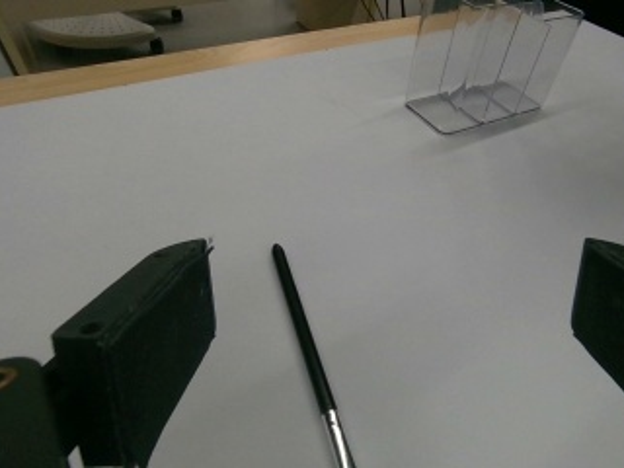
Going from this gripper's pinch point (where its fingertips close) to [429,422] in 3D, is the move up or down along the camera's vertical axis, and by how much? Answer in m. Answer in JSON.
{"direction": "down", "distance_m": 0.076}

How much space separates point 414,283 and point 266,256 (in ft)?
0.284

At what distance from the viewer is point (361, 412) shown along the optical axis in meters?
0.186

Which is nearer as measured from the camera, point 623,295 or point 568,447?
point 623,295

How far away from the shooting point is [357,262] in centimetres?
24.7

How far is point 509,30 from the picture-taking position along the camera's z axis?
294 millimetres

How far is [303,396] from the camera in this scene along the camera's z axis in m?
0.191

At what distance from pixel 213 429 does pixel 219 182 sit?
164mm

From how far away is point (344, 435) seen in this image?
0.179 metres

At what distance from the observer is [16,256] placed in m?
0.244

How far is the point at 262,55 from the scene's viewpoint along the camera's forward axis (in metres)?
0.467

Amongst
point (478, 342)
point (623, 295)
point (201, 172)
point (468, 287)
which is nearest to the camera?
point (623, 295)

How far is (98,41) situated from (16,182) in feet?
5.239

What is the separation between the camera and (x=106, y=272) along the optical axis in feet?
0.782

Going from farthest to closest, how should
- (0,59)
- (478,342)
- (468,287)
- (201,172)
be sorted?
1. (0,59)
2. (201,172)
3. (468,287)
4. (478,342)

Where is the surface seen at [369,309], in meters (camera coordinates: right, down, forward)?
(0.031, 0.040, 0.224)

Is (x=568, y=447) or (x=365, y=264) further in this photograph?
(x=365, y=264)

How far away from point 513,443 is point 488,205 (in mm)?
159

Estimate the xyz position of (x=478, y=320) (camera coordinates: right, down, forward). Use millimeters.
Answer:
(89, 47, 220)

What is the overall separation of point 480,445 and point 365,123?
0.839 ft

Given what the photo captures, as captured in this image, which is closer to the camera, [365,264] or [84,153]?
[365,264]

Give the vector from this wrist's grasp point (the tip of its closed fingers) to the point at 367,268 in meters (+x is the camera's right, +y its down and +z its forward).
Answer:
(0.013, 0.012, 0.132)

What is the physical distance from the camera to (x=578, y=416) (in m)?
0.184

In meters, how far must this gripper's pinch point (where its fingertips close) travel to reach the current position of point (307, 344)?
0.106

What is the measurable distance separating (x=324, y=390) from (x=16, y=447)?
5.97 inches

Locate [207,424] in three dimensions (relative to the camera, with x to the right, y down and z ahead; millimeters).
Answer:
(-44, 80, 183)

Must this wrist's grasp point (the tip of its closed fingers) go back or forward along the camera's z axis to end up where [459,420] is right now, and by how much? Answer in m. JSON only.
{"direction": "forward", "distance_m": 0.071}
